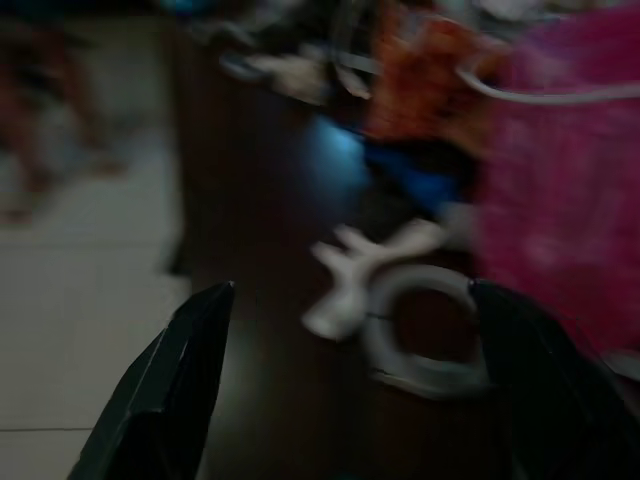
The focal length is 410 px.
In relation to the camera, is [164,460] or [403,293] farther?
[403,293]

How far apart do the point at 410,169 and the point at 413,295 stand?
9.7 cm

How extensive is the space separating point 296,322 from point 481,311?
138mm

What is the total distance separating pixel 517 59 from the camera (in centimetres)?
21.1

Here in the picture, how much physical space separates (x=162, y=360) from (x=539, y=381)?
0.239 feet

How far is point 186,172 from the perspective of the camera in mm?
355

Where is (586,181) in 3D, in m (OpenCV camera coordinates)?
(0.114, -0.023, 0.172)

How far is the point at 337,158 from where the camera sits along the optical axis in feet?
1.135

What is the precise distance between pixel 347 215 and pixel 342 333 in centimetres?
10.2

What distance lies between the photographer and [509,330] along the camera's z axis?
0.092 metres

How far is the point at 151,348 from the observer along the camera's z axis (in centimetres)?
7.9

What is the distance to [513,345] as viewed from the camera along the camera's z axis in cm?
9.0

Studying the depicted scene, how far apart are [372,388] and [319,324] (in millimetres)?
44

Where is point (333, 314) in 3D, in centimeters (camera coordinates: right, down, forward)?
(0.7, 4.4, 22.7)

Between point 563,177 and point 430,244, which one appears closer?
point 563,177

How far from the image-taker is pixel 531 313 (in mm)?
87

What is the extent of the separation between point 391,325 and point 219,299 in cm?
14.4

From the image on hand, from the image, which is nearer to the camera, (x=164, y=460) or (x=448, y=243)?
(x=164, y=460)

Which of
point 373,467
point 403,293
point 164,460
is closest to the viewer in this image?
point 164,460

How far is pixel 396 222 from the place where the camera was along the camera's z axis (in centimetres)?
27.8

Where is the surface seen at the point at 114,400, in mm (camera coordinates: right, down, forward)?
(-35, 28, 69)

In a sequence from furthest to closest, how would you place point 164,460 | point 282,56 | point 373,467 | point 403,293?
point 282,56 → point 403,293 → point 373,467 → point 164,460

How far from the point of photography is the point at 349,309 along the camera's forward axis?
22.8cm
